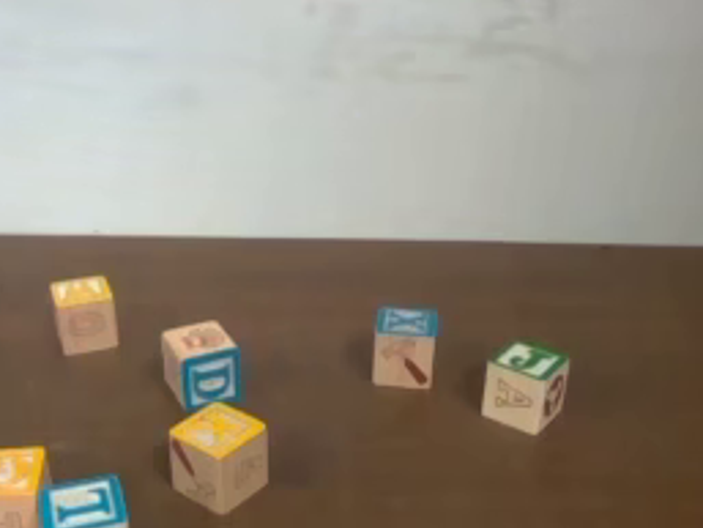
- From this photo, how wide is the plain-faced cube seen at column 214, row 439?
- 4.0 centimeters.
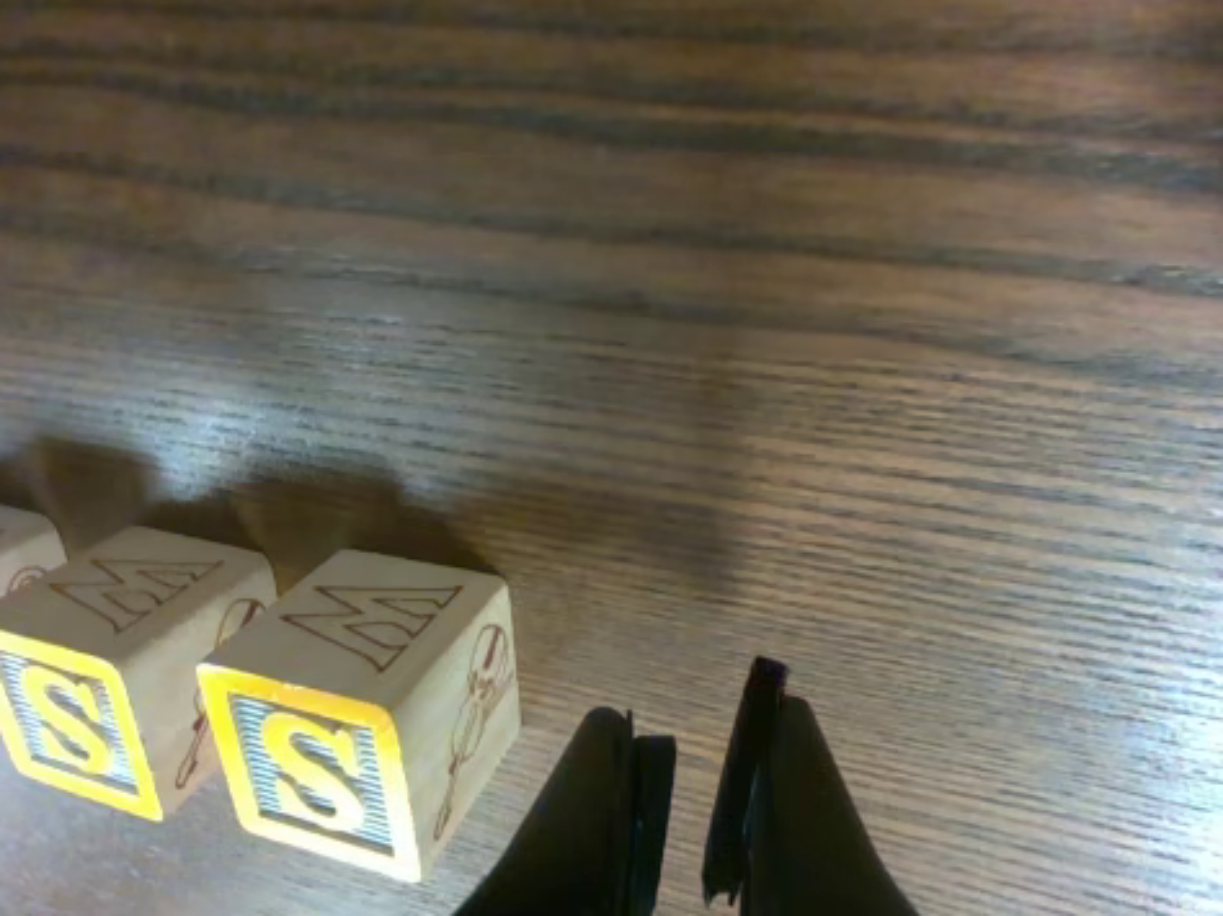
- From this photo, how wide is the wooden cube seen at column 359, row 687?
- 4.4 centimeters.
